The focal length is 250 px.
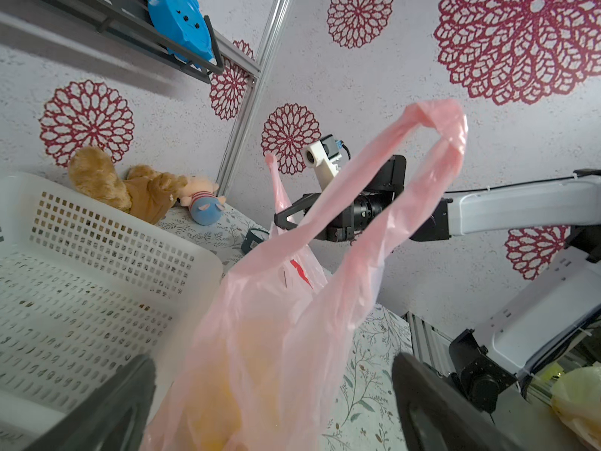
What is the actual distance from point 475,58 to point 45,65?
83.5cm

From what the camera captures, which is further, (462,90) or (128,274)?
(462,90)

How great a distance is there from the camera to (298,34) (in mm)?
746

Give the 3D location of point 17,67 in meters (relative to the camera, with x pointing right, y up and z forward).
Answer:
(-0.383, 0.201, 0.306)

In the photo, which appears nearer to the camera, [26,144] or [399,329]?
[26,144]

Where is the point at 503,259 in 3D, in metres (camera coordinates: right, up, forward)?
(0.502, -0.079, 0.672)

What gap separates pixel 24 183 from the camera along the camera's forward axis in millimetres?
333

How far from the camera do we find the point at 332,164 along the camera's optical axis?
0.375 metres

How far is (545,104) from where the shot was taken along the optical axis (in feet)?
1.939

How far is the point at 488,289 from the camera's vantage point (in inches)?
27.61

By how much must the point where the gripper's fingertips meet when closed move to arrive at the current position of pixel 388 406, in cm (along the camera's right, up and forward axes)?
(15.6, -24.1, 35.3)

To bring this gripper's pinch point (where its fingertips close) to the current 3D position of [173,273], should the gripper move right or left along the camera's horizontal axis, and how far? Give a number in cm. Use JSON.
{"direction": "left", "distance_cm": 19.4}

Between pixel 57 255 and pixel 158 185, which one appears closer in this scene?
pixel 57 255

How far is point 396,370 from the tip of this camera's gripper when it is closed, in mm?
43

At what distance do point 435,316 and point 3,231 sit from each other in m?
0.944

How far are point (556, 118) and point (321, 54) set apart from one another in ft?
1.868

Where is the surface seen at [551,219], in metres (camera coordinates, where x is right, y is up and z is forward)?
(0.336, 0.008, 0.370)

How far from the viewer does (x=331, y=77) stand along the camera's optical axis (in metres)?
0.741

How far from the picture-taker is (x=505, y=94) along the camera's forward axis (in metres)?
0.610

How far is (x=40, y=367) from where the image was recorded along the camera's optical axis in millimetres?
249

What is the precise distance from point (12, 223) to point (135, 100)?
0.942ft

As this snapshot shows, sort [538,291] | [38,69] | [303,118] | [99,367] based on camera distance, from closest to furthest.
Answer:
[99,367], [38,69], [538,291], [303,118]

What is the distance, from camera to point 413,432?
0.085 m

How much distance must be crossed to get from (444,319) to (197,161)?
82.7 cm

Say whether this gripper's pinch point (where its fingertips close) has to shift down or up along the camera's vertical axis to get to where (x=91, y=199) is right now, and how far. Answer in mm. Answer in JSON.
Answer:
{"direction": "up", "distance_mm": 86}

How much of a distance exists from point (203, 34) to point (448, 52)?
567 millimetres

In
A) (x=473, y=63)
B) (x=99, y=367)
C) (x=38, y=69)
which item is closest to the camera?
(x=99, y=367)
